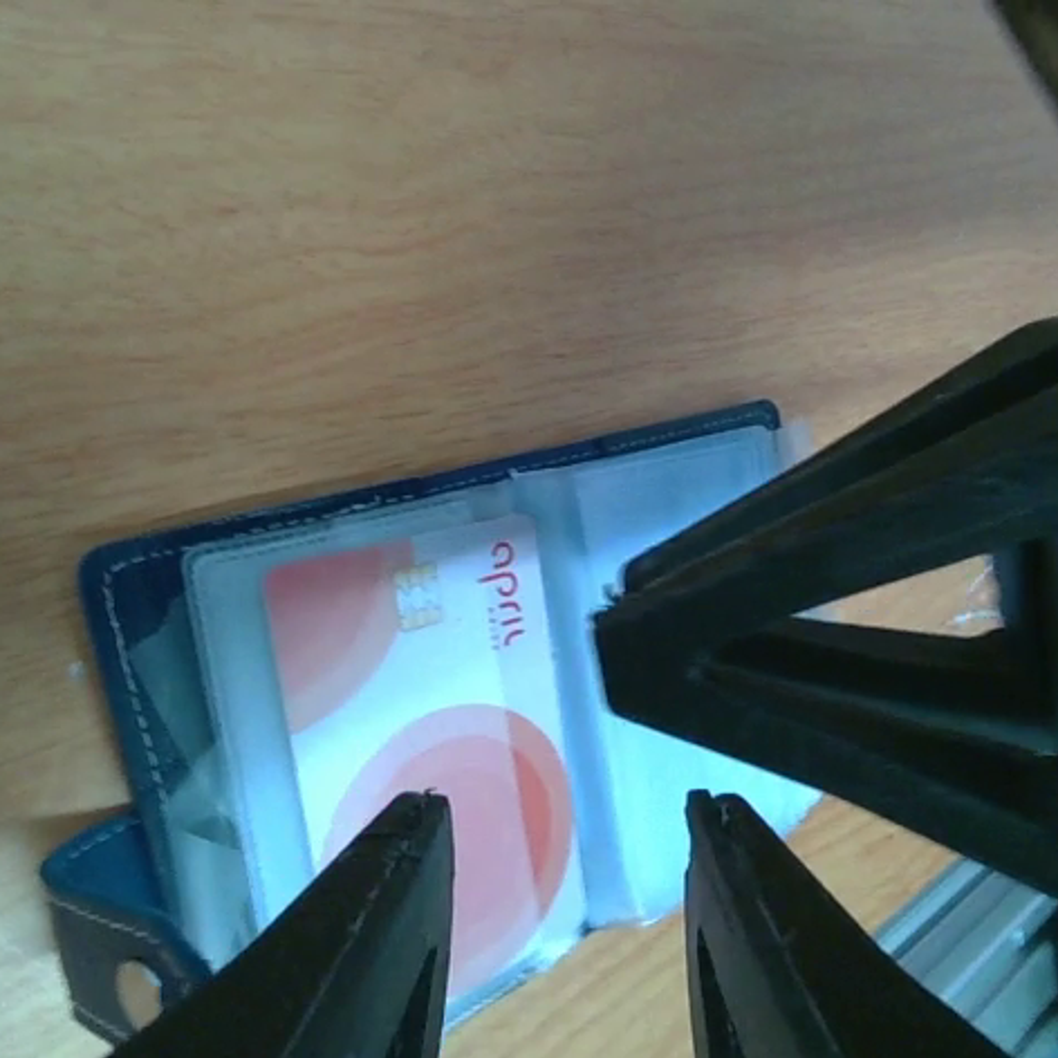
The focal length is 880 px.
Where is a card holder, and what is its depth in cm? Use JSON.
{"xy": [119, 601], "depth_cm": 13.1}
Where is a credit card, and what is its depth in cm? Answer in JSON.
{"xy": [442, 718], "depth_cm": 15.7}
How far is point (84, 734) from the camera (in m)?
0.132
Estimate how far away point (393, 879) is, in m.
0.074
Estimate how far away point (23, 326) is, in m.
0.127
